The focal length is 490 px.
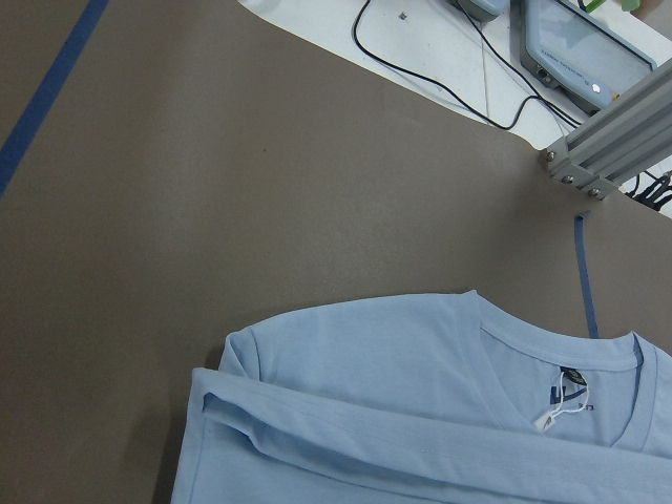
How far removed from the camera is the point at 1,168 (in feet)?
0.767

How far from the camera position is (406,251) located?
0.326 m

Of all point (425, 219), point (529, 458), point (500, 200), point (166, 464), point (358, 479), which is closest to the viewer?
point (166, 464)

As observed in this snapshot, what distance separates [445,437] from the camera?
278 millimetres

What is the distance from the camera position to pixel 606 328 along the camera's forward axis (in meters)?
0.384

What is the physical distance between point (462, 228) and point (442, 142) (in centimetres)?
7.8

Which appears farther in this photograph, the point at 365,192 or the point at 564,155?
the point at 564,155

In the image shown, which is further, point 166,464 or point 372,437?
point 372,437

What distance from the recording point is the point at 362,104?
36.8cm

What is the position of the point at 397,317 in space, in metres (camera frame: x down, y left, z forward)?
(0.039, -0.037, 0.300)

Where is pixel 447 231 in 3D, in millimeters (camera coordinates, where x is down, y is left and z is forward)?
(-17, -80, 351)

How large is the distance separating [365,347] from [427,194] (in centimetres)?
13.3

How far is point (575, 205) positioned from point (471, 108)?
0.230 meters

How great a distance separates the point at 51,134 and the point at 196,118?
0.079 metres

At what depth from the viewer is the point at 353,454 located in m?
0.251

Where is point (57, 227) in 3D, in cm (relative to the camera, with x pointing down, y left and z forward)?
(-1.3, 13.4, 23.4)

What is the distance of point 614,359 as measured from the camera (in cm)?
37.3

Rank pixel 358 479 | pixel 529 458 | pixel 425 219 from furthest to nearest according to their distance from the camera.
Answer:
pixel 425 219, pixel 529 458, pixel 358 479

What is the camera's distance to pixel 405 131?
14.84 inches

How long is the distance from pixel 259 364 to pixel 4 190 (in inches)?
5.81

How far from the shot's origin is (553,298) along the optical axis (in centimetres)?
37.1

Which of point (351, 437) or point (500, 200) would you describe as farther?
point (500, 200)

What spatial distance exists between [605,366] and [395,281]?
0.605ft
